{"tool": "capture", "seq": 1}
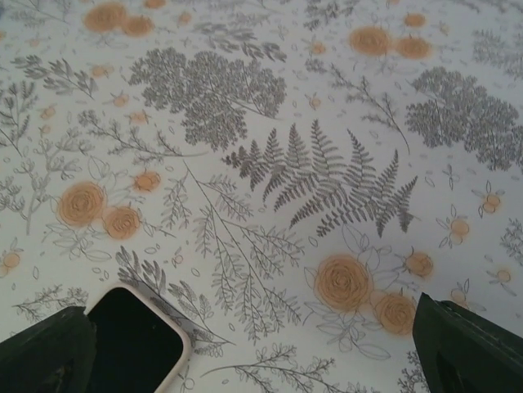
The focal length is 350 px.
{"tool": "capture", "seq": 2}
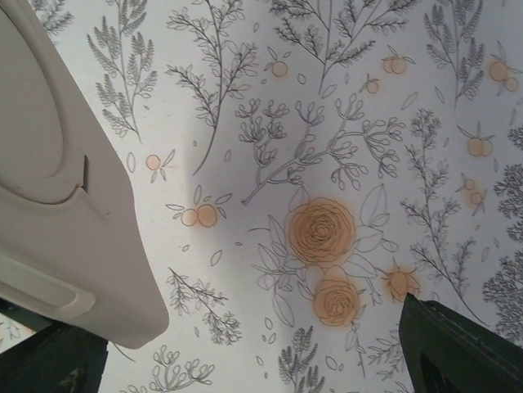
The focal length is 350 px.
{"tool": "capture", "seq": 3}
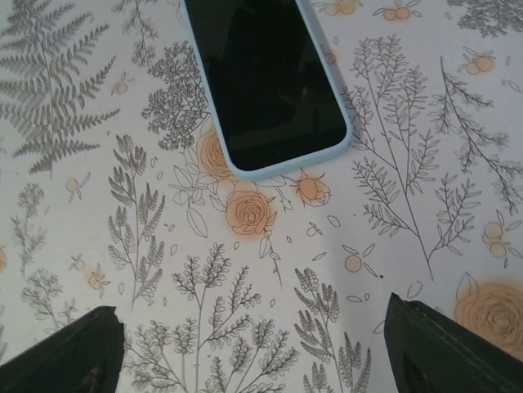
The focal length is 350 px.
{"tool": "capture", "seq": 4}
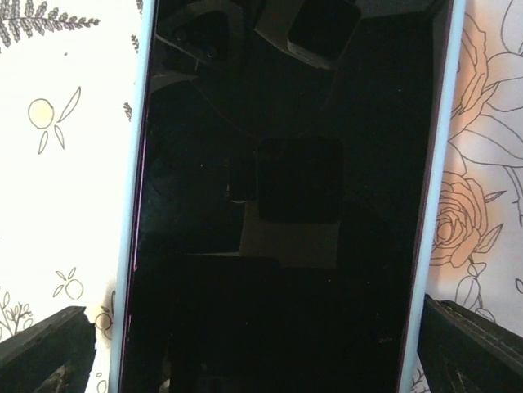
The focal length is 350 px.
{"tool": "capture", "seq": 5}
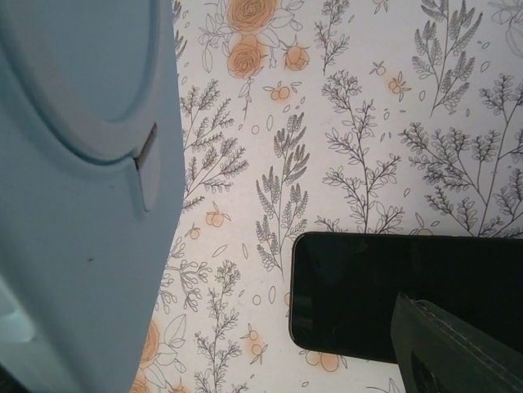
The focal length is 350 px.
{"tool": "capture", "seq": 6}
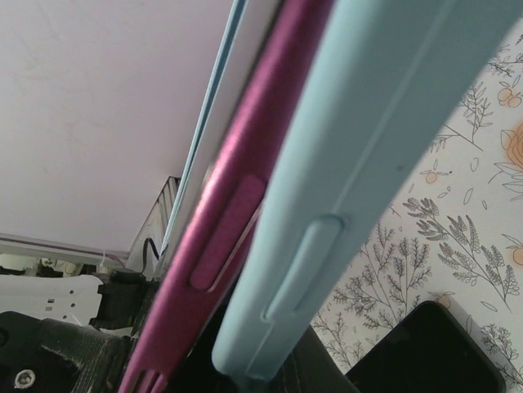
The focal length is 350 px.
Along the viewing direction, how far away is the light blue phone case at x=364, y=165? about 4.9 cm
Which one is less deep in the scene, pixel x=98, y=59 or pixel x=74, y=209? pixel x=98, y=59
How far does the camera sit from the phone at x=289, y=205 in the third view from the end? about 9.3 cm
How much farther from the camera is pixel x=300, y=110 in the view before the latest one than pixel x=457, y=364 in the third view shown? 17.2 cm
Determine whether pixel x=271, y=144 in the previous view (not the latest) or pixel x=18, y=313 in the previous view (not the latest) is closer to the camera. pixel x=18, y=313 in the previous view (not the latest)
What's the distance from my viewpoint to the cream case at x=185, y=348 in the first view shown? about 22.3 cm
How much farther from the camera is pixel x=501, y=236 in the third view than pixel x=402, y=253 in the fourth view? 9.9 cm
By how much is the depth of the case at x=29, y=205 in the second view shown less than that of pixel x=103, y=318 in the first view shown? 16.6 cm
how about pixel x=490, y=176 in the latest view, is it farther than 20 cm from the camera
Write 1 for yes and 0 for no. 1
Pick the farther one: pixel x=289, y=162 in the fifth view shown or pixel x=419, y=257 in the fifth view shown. pixel x=289, y=162 in the fifth view shown
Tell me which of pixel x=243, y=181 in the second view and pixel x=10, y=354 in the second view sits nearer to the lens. pixel x=10, y=354 in the second view
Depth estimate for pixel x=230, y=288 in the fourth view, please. about 9.5 cm
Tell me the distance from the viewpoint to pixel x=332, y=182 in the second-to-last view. about 22.7 cm
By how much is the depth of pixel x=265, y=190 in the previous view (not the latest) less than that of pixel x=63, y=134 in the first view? 7.1 cm
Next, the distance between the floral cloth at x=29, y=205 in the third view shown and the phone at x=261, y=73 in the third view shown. about 16.9 cm
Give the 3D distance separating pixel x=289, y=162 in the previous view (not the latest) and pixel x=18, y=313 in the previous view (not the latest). about 20.8 cm
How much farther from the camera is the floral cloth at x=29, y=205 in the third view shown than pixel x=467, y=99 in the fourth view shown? 12.6 cm
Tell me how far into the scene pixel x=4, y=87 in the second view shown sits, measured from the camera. about 7.3 cm
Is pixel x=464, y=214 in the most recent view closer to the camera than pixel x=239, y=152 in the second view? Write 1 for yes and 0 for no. 0
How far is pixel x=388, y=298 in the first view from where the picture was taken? about 24.4 cm
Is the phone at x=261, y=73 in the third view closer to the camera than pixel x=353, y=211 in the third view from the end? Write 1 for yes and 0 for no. 0
